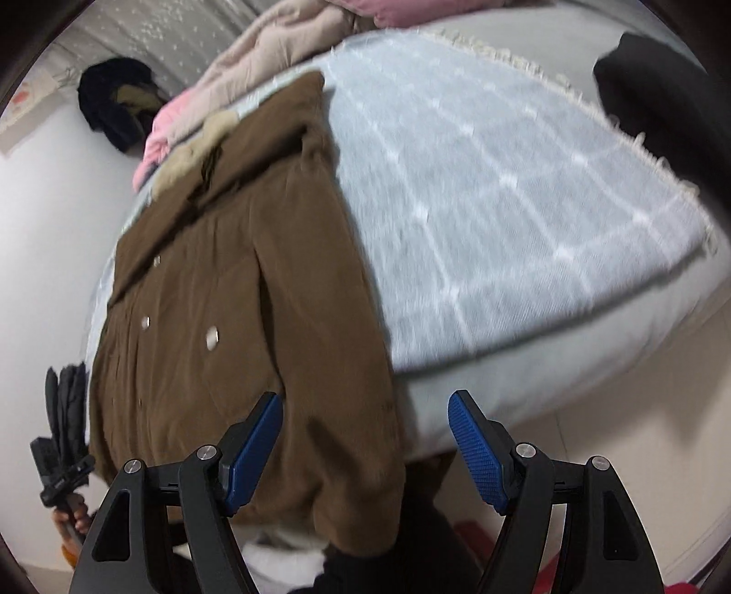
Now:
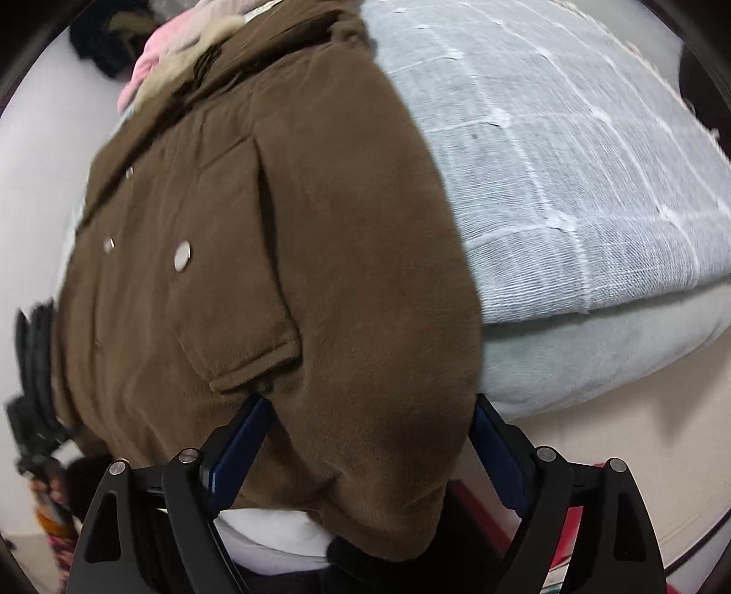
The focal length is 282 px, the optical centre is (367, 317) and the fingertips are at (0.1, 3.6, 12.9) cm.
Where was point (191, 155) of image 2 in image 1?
[210, 259]
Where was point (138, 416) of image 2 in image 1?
[178, 449]
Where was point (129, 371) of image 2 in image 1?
[171, 418]
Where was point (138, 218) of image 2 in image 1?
[171, 305]
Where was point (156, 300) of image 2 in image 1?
[193, 370]
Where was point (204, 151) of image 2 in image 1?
[219, 257]
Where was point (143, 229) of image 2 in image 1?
[176, 315]
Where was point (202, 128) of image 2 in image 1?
[215, 235]
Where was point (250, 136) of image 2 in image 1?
[252, 247]
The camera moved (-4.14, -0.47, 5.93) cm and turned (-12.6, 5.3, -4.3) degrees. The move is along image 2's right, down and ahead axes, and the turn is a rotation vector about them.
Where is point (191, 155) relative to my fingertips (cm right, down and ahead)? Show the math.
In image 1: (210, 259)
Lens distortion: too large to triangulate
Depth ≈ 17.1 cm
Right of the camera ≈ -14.6 cm
Down from the camera ≈ -13.5 cm
Offset = (right, down, depth) − fingertips = (-14.6, -13.5, 17.1) − (0.1, 3.6, 12.9) = (-14.7, -17.1, 4.2) cm
Between the fingers? no
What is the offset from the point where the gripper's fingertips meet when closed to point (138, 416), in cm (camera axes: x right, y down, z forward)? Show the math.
In image 1: (178, 449)
Lens distortion: too large to triangulate
Depth ≈ 14.0 cm
Right of the camera ≈ -16.1 cm
Down from the camera ≈ 7.0 cm
Offset = (right, down, depth) − fingertips = (-16.1, 7.0, 14.0) − (0.1, 3.6, 12.9) = (-16.2, 3.4, 1.1) cm
Between the fingers? no
